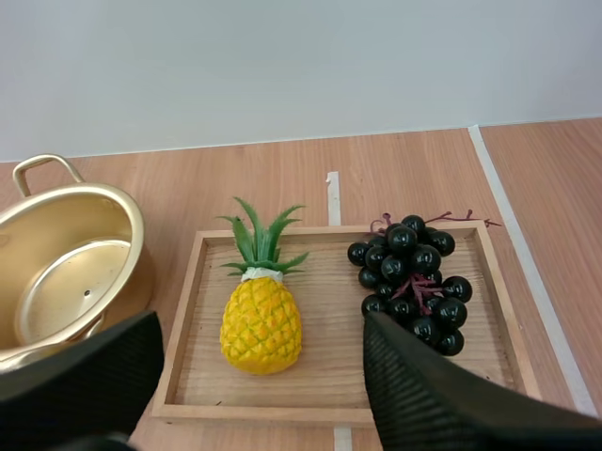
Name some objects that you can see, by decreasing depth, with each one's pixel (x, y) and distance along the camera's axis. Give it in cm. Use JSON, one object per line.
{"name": "gold metal pot", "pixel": [75, 263], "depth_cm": 36.3}
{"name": "wooden tray", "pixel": [325, 385], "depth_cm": 26.7}
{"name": "black grape bunch", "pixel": [401, 262], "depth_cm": 26.6}
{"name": "yellow toy pineapple", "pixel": [261, 331], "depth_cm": 23.7}

